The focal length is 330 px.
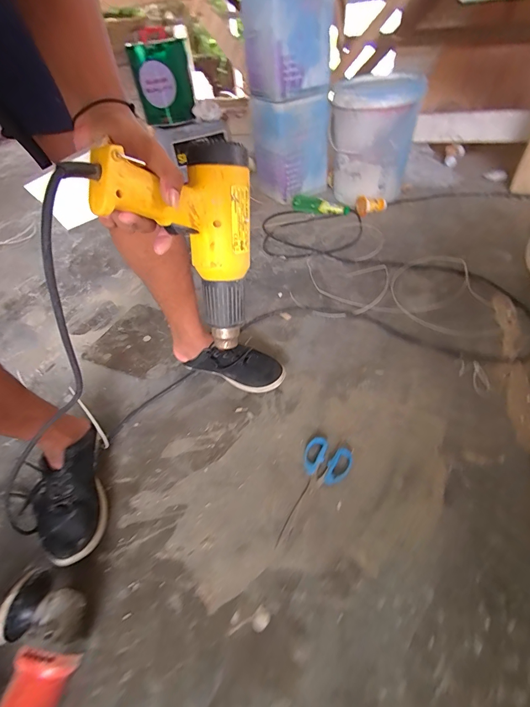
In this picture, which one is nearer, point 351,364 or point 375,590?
point 375,590

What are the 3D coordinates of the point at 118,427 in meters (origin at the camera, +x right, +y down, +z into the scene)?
(-0.312, 0.158, 0.701)

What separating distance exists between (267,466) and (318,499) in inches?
4.26

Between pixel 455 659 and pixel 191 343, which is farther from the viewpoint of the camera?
pixel 191 343

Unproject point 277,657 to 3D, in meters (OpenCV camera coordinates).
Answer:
(0.017, 0.406, 0.439)

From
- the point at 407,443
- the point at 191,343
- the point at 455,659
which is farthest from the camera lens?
the point at 191,343

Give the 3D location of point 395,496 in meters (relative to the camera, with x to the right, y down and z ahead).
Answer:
(0.224, 0.246, 0.565)

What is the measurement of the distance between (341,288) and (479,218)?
63.3 centimetres

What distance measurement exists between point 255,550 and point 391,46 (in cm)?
264.4

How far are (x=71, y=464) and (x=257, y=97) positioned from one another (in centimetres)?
136.9

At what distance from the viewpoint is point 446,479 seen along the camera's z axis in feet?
1.88

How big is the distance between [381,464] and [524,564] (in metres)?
0.23

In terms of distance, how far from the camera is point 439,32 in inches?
76.70

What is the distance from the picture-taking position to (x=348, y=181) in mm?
1266

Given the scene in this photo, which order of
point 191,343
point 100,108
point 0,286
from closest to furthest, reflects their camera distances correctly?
point 100,108, point 191,343, point 0,286

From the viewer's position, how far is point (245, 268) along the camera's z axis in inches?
16.35

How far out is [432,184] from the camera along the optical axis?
136.2cm

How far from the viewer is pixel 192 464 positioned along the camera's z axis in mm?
642

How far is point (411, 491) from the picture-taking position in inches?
22.30

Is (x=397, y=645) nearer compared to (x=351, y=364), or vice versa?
(x=397, y=645)

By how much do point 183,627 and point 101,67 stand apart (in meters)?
0.67

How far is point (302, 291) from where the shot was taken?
98.8 centimetres

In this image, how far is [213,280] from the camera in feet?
1.34
